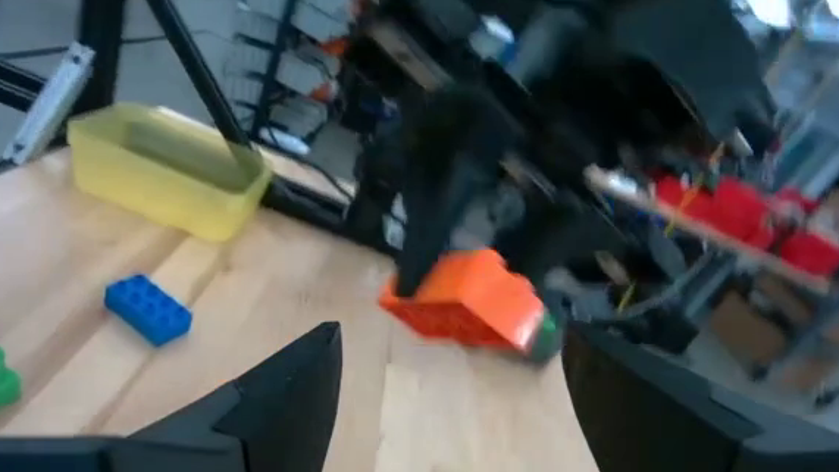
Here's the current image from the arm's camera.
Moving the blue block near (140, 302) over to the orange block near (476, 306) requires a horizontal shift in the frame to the right.
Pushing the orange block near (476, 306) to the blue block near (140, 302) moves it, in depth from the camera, farther
